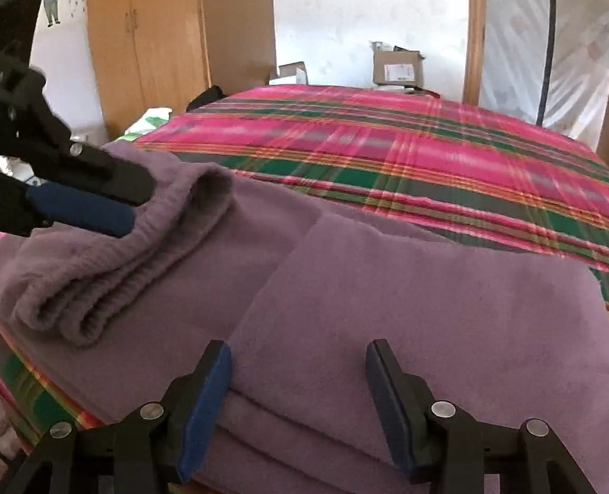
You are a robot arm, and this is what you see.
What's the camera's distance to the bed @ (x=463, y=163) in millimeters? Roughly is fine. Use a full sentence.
Looking through the camera, the bed @ (x=463, y=163) is about 322 mm away.
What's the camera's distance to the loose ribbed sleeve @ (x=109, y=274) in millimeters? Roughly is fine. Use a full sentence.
Looking through the camera, the loose ribbed sleeve @ (x=109, y=274) is about 150 mm away.
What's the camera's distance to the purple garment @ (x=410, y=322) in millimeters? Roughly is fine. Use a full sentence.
Looking through the camera, the purple garment @ (x=410, y=322) is about 132 mm away.
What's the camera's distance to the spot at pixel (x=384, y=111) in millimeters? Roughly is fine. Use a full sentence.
Looking through the camera, the spot at pixel (x=384, y=111) is about 487 mm away.
